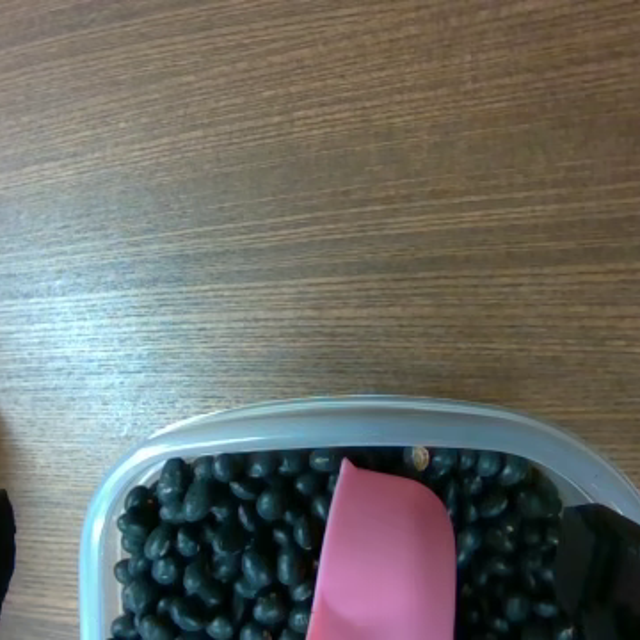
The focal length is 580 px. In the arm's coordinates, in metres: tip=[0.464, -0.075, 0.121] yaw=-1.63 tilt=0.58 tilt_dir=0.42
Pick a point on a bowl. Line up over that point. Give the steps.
Bowl: pixel (361, 420)
Where the gripper would land: (373, 457)
Gap right in the picture ≈ 0.000 m
Gap up in the picture ≈ 0.013 m
Picture right, in the arm's axes = (cos(yaw), sin(yaw)) = (cos(-1.63), sin(-1.63)) = (-0.059, -0.998)
Picture up, in the arm's axes = (-sin(yaw), cos(yaw)) = (0.998, -0.059)
Move = gap right · picture right + gap up · picture up = 0.000 · (-0.059, -0.998) + 0.013 · (0.998, -0.059) = (0.013, -0.001) m
Goal = tip + move = (0.464, -0.075) + (0.013, -0.001) = (0.477, -0.076) m
Distance to move = √(0.013² + (-0.001)²) = 0.013 m
Lined up to begin with (within 0.02 m)? 0.013 < 0.02, so yes
